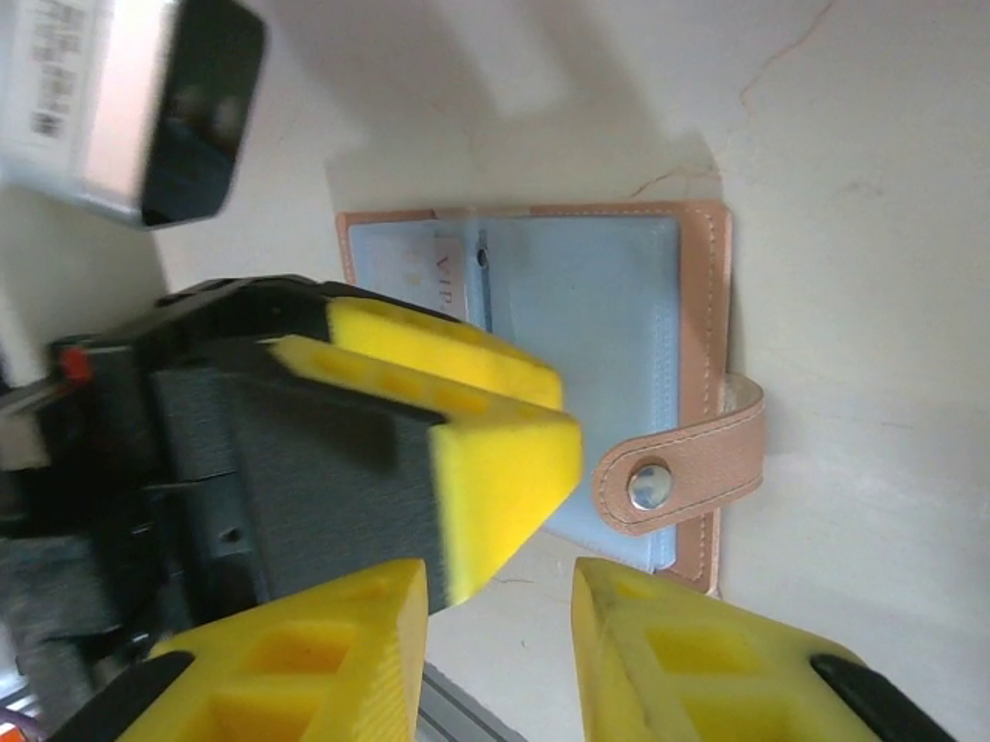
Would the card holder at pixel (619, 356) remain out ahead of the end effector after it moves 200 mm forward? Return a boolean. False
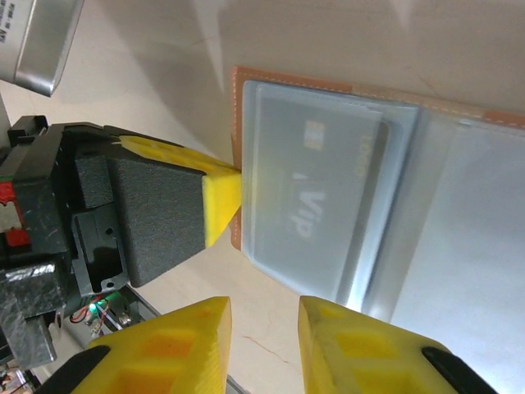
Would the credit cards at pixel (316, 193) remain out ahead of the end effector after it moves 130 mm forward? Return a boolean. False
